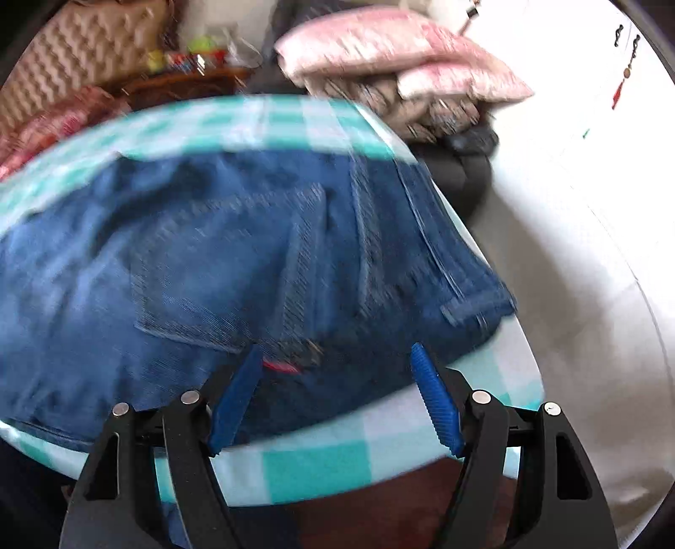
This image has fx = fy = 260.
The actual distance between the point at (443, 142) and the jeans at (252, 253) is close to 86.3cm.
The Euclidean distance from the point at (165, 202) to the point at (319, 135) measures 23.6cm.
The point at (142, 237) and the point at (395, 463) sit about 22.7cm from each other.
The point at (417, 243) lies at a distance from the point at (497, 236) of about 88.3cm.
